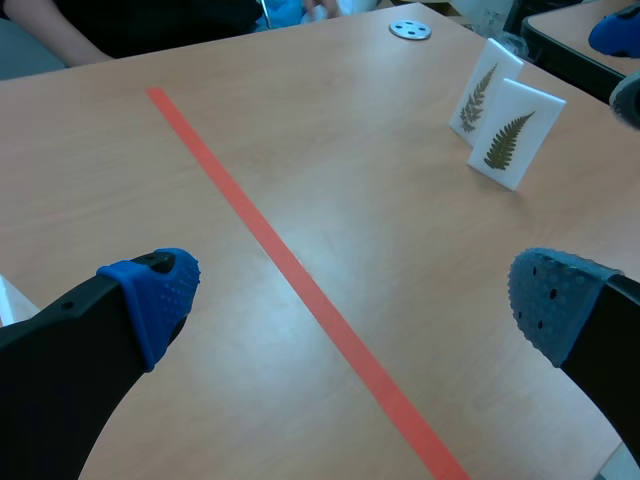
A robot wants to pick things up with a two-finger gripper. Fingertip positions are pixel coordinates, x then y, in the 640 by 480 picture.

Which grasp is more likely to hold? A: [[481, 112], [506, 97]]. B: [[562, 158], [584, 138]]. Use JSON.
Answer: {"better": "A", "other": "misses"}

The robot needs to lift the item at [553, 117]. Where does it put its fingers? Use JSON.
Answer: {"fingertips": [[484, 101], [557, 131]]}

